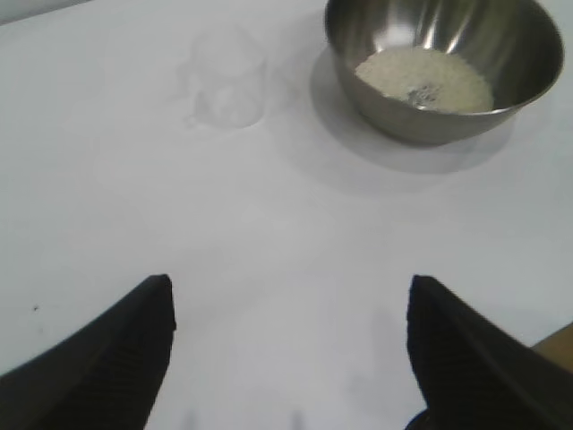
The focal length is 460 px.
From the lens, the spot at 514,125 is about 477 mm away.
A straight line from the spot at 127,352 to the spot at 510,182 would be 425 mm long.
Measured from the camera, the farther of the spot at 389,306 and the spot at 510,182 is the spot at 510,182.
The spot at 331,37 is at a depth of 432 mm.
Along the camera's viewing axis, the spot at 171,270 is 382 mm out.
